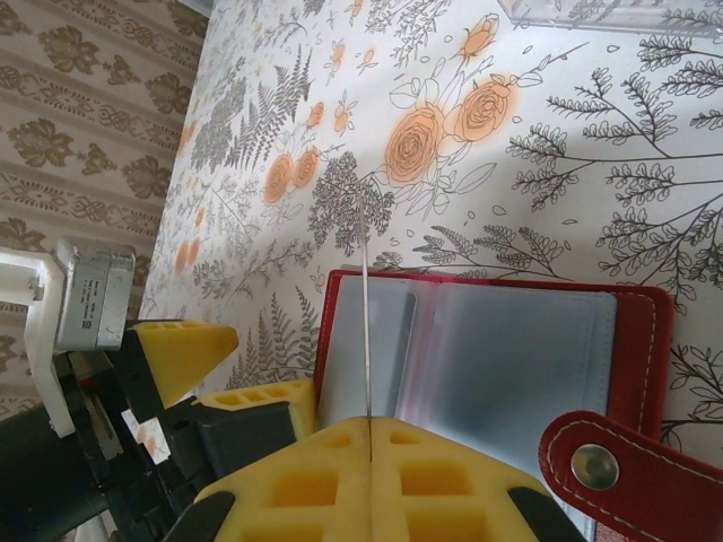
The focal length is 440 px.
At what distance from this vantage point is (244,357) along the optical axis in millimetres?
312

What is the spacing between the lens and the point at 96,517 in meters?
0.188

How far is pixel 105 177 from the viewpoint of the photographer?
637 mm

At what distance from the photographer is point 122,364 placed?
253 mm

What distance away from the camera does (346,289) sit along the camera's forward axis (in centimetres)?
21.9

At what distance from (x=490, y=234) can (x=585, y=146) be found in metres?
0.044

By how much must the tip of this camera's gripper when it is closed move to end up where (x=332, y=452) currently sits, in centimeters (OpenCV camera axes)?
(-0.7, -0.5, -1.8)

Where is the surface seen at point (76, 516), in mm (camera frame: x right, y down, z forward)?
(-119, 102, 180)

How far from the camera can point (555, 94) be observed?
0.160 meters

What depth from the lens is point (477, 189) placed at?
17.9cm

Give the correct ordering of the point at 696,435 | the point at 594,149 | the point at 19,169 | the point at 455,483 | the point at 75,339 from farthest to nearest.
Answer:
1. the point at 19,169
2. the point at 75,339
3. the point at 594,149
4. the point at 696,435
5. the point at 455,483

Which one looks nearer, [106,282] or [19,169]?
[106,282]

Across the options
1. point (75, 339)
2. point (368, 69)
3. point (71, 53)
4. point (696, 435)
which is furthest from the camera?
point (71, 53)

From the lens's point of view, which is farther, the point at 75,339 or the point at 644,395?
the point at 75,339

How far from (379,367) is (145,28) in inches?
28.53

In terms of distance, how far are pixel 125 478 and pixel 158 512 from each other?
2.0 cm

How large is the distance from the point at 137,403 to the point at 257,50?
1.174ft

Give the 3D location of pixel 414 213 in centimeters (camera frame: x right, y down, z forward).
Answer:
(2.3, -2.6, 20.5)

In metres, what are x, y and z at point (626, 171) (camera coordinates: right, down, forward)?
(0.080, -0.031, 0.134)

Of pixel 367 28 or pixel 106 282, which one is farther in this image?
pixel 367 28

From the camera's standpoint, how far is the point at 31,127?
22.93 inches

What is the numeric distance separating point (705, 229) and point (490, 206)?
0.072 metres

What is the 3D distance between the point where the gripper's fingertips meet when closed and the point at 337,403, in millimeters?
115

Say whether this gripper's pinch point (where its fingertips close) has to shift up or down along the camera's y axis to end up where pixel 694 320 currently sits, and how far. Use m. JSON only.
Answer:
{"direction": "up", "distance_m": 0.023}

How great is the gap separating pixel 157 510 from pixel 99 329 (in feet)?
0.252

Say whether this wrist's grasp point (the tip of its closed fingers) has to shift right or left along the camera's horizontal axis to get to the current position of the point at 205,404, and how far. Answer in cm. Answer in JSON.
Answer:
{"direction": "left", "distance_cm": 6.6}

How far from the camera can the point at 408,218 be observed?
0.208m
